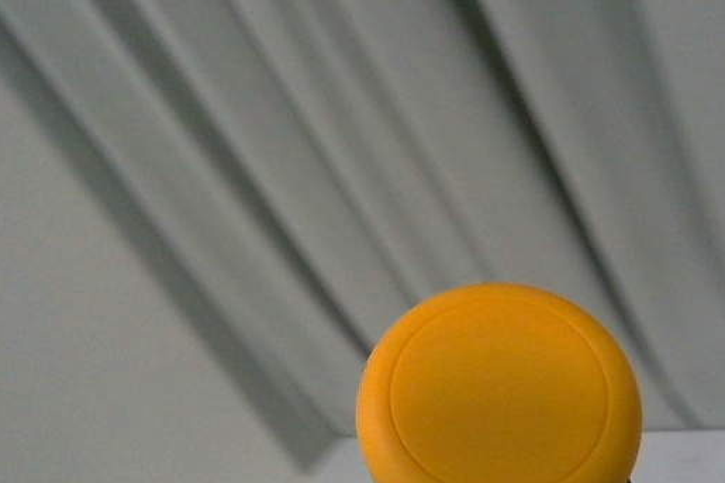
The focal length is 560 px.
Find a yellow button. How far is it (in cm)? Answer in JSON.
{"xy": [499, 410], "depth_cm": 6.9}
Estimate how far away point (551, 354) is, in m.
0.072
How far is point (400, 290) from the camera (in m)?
0.578
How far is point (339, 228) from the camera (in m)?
0.568
